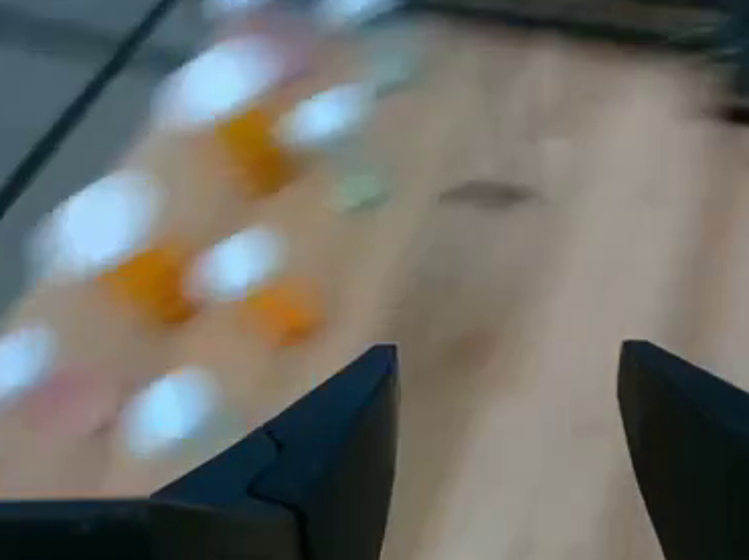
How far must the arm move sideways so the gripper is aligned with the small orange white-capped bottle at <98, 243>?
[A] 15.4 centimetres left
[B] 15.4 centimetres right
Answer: A
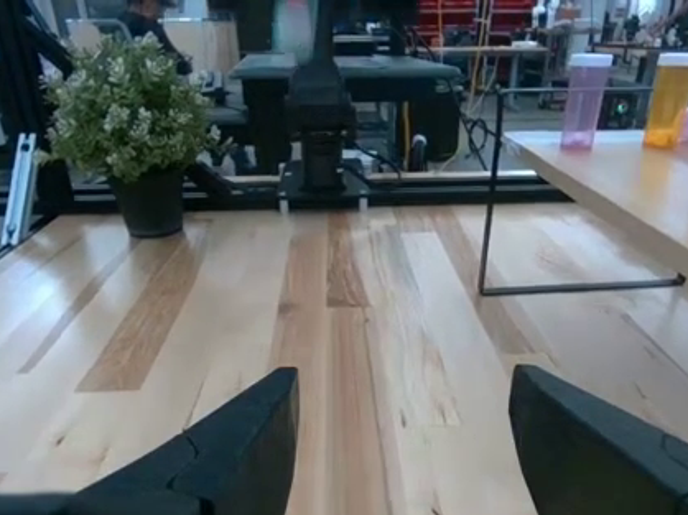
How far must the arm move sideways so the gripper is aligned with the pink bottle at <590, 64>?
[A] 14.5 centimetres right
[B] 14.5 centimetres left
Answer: A
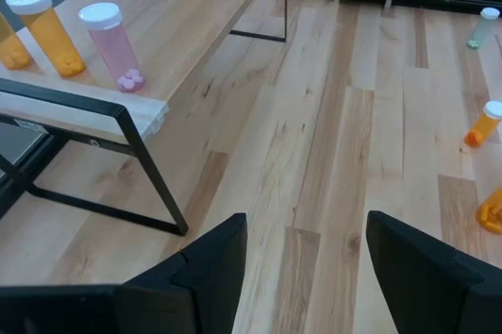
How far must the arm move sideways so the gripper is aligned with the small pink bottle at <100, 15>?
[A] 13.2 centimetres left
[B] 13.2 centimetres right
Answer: A
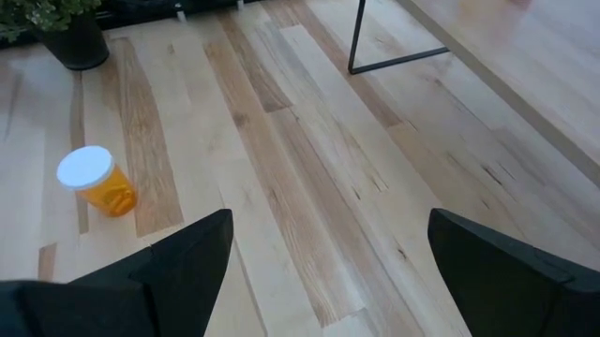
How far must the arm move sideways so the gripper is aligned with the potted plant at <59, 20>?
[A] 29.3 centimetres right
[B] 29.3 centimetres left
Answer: B
